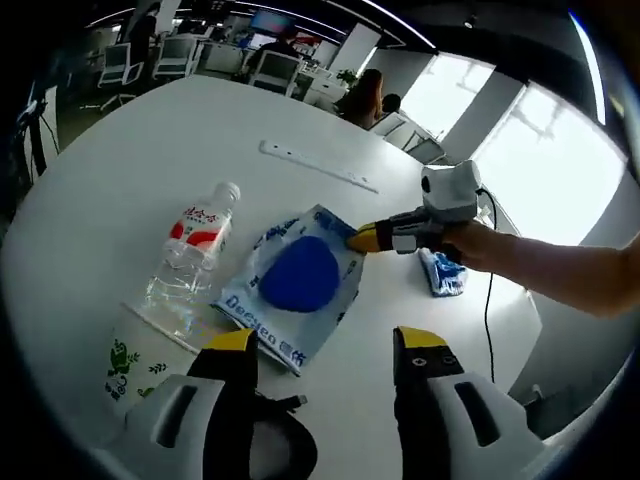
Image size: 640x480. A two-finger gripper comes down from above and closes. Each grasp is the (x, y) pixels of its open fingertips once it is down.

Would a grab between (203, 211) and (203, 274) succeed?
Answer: No

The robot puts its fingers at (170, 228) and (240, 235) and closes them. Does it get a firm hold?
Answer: Yes

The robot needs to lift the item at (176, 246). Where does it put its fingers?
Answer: [[170, 227], [237, 252]]

